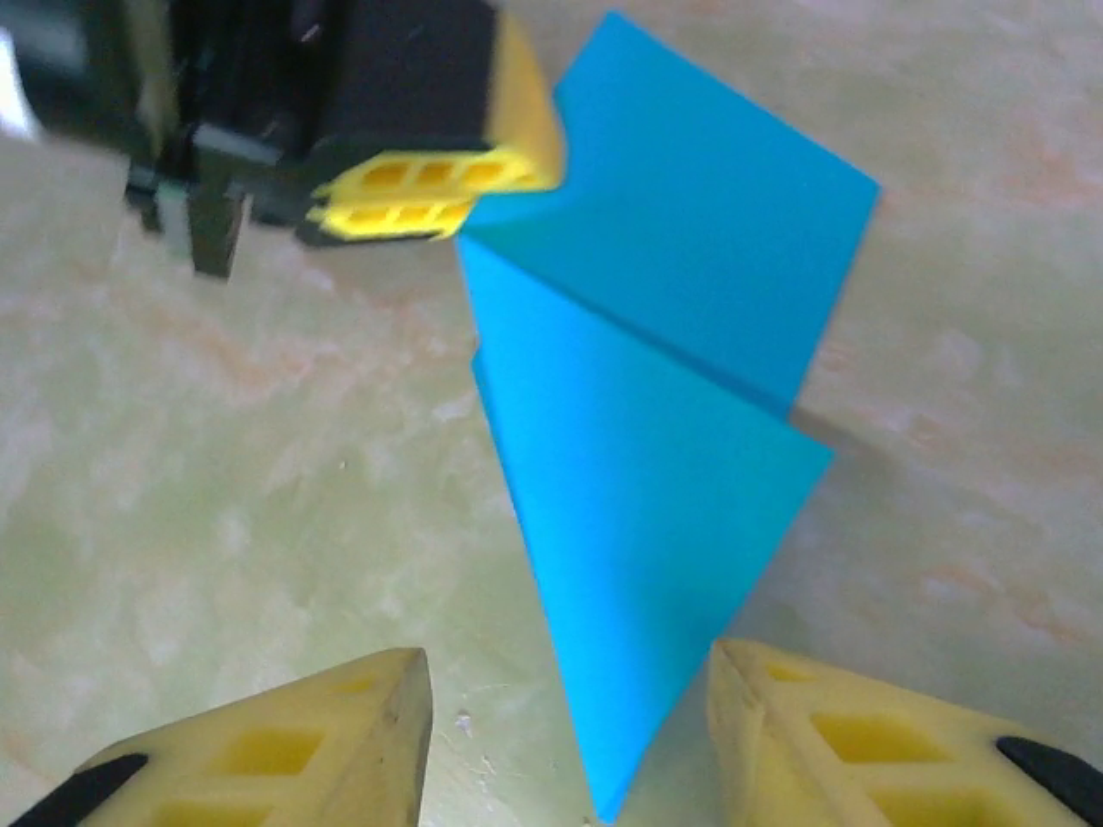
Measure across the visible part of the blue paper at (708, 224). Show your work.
Physical size ≈ 9.0 cm
Edges: (568, 141), (834, 300)
Size in the image = √((834 - 568)² + (300 - 141)²) = 310 px
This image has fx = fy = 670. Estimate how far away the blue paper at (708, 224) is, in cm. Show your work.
Distance = focal length · physical size / size in the image = 670 · 9.0 / 310 = 19.5 cm
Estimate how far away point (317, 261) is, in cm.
25.5
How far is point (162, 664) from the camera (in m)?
0.196
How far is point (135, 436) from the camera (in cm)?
23.7
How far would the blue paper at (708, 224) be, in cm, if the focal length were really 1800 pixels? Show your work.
Distance = focal length · physical size / size in the image = 1800 · 9.0 / 310 = 52.3 cm
